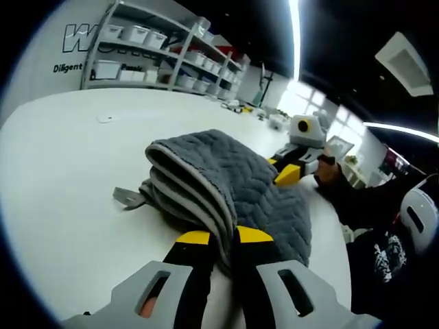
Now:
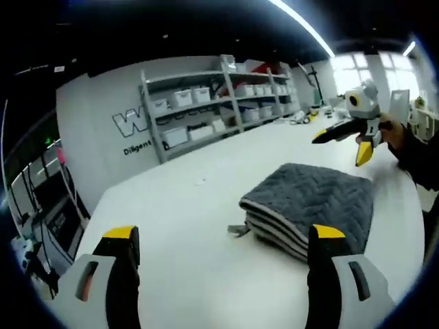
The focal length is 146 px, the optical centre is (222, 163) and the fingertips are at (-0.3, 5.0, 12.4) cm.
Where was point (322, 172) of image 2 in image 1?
[261, 162]
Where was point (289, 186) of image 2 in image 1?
[217, 160]
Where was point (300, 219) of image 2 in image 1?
[230, 205]
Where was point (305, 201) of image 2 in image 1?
[233, 190]
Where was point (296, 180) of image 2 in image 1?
[227, 157]
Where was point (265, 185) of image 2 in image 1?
[187, 141]
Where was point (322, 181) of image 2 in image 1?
[259, 173]
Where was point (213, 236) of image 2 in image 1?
[95, 199]
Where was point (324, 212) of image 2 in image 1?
[255, 214]
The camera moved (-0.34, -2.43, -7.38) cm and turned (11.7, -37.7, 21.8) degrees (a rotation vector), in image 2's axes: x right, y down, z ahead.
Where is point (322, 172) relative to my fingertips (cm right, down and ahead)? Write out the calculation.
Same point in image 1: (261, 162)
Lens distortion: too large to triangulate
Depth: about 20.5 cm
Right of the camera: about 17.1 cm
Down from the camera: about 1.4 cm
From the fingertips = (right, down, depth) - fingertips = (17.1, 1.4, 20.5) - (-0.3, 5.0, 12.4) = (17.4, -3.6, 8.1) cm
Is that point where the fingertips would close? no
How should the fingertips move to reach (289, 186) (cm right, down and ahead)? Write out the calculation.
Same point in image 1: (217, 160)
Lens distortion: too large to triangulate
Depth: about 20.7 cm
Right of the camera: about 10.5 cm
Down from the camera: about 3.5 cm
From the fingertips = (right, down, depth) - fingertips = (10.5, 3.5, 20.7) - (-0.3, 5.0, 12.4) = (10.8, -1.5, 8.3) cm
Is that point where the fingertips would close? no
